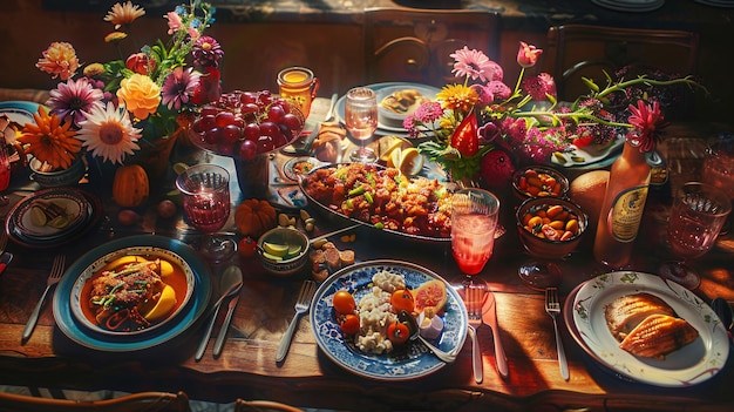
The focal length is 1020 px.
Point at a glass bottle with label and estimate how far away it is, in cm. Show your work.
Location: (622, 208)
Opposite edges: (610, 267), (636, 147)
Size in the image = √((636 - 610)² + (267 - 147)²) = 123 px
True size ≈ 21.5 cm
Distance = focal length · true size / size in the image = 1020 · 21.5 / 123 = 178.3 cm
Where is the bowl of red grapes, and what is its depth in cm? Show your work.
Location: (247, 125)
Opposite edges: (194, 129), (304, 119)
Size in the image = √((304 - 194)² + (129 - 119)²) = 110 px
True size ≈ 20.8 cm
Distance = focal length · true size / size in the image = 1020 · 20.8 / 110 = 192.9 cm
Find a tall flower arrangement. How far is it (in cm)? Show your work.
Location: (530, 115)
Opposite edges: (406, 127), (701, 87)
Size in the image = √((701 - 406)² + (127 - 87)²) = 298 px
True size ≈ 56.3 cm
Distance = focal length · true size / size in the image = 1020 · 56.3 / 298 = 192.7 cm
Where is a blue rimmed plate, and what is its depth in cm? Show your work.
Location: (137, 339)
Opposite edges: (54, 317), (210, 278)
Size in the image = √((210 - 54)² + (317 - 278)²) = 161 px
True size ≈ 27.5 cm
Distance = focal length · true size / size in the image = 1020 · 27.5 / 161 = 174.2 cm
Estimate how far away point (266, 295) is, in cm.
180.5
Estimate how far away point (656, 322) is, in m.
1.682
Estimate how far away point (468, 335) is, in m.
1.732
